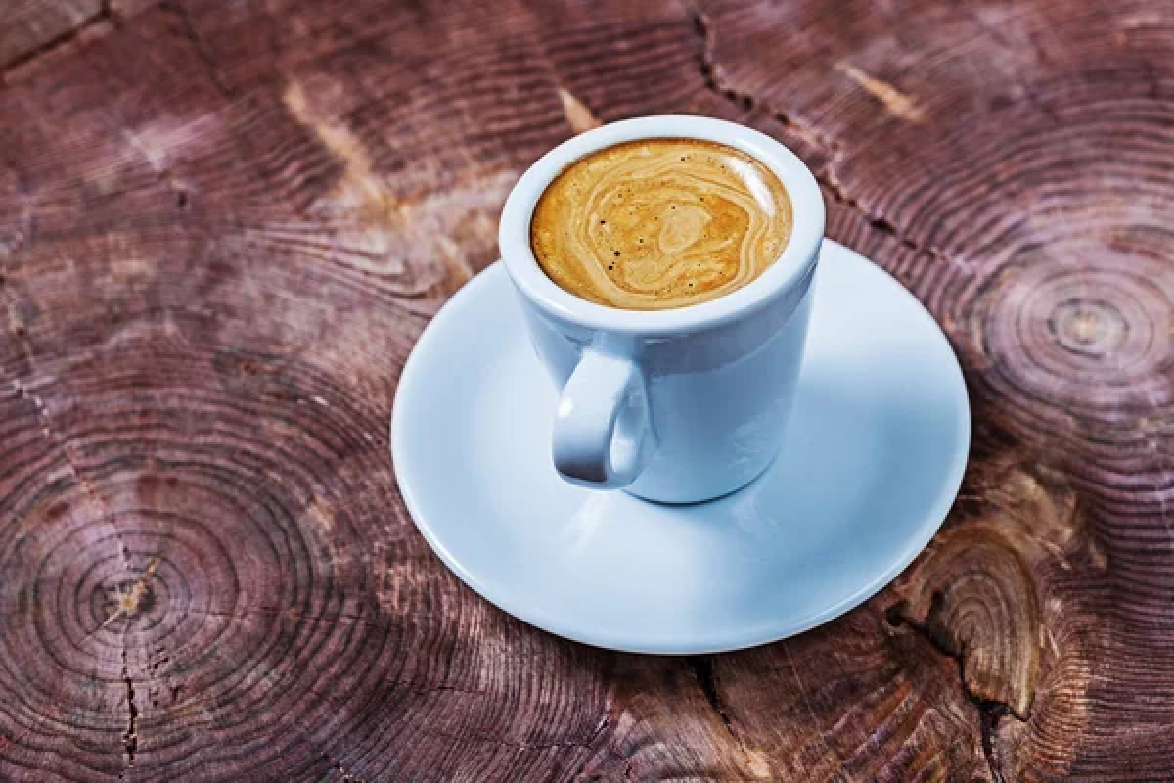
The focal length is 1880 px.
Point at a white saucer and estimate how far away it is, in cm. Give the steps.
Pixel: (701, 551)
Opposite edges: (404, 496), (963, 464)
Apparent size = √((963 − 404)² + (496 − 464)²) = 560 px
Physical size ≈ 11.8 cm
Distance = focal length × physical size / apparent size = 1880 × 11.8 / 560 = 39.6 cm
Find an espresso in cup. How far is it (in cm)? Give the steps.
Pixel: (660, 224)
Opposite edges: (531, 237), (791, 210)
Apparent size = √((791 − 531)² + (237 − 210)²) = 261 px
Physical size ≈ 5.3 cm
Distance = focal length × physical size / apparent size = 1880 × 5.3 / 261 = 38.2 cm
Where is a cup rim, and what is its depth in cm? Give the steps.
Pixel: (674, 316)
Opposite edges: (501, 245), (822, 210)
Apparent size = √((822 − 501)² + (245 − 210)²) = 323 px
Physical size ≈ 6.4 cm
Distance = focal length × physical size / apparent size = 1880 × 6.4 / 323 = 37.3 cm
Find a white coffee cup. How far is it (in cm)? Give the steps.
Pixel: (672, 359)
Opposite edges: (664, 500), (679, 116)
Apparent size = √((679 − 664)² + (500 − 116)²) = 384 px
Physical size ≈ 7.5 cm
Distance = focal length × physical size / apparent size = 1880 × 7.5 / 384 = 36.7 cm
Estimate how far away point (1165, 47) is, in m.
0.493
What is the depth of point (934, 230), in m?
0.455
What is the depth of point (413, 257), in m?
0.461
